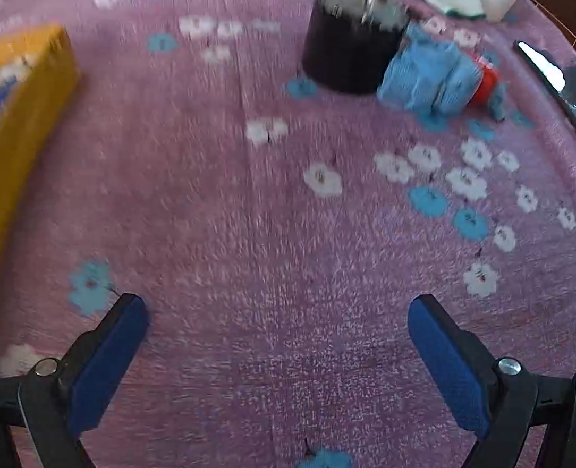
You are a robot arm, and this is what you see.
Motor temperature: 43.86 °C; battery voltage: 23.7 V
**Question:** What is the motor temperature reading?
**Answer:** 43.86 °C

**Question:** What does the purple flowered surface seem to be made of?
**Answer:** It seems to be made of fabric.

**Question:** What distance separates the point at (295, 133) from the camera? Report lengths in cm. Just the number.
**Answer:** 16.1

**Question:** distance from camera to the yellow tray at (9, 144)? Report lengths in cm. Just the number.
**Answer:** 10.5

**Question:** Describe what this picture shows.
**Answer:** A gripper with two blue-padded fingers is held over a purple flowered cloth, with a yellow-edged object on the left and a black cylindrical object, a crumpled blue and red item and a dark-edged object toward the top and right.

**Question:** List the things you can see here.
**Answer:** Gripper fingers, purple flowered cloth, yellow-edged object, black cylindrical object, crumpled blue and red item, dark-edged object

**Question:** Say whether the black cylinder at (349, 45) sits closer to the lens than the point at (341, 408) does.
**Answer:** Nope.

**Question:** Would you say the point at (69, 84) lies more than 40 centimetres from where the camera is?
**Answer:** Nope.

